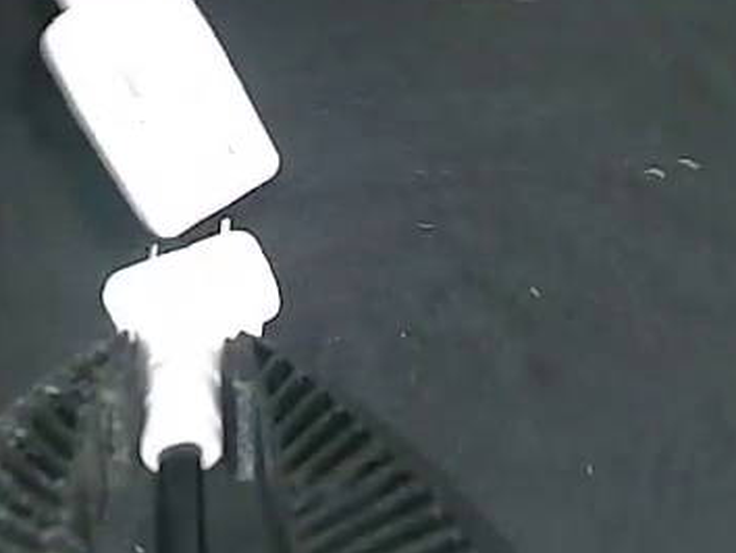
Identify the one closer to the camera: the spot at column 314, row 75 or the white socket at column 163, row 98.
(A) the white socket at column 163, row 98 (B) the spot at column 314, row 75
(A) the white socket at column 163, row 98

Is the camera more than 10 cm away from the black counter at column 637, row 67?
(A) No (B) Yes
(B) Yes

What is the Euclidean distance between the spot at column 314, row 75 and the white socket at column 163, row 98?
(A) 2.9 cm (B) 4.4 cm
(B) 4.4 cm

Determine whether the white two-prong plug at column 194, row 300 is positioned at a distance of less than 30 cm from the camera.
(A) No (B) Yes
(B) Yes

